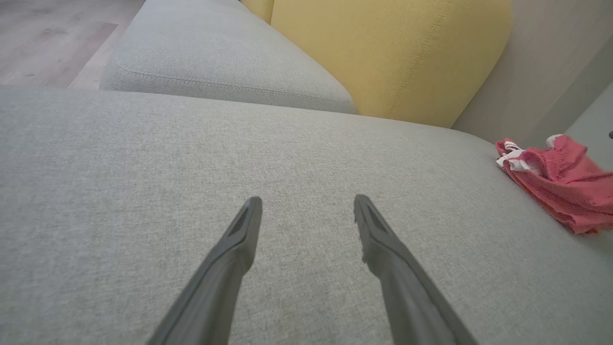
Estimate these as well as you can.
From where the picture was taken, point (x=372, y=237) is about 0.080m away.
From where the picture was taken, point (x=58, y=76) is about 0.907m away.
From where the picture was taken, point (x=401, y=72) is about 0.558m away.
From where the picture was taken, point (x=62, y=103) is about 0.206m away.
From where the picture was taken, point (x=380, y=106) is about 0.618m away.
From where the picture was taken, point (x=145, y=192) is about 0.149m away.
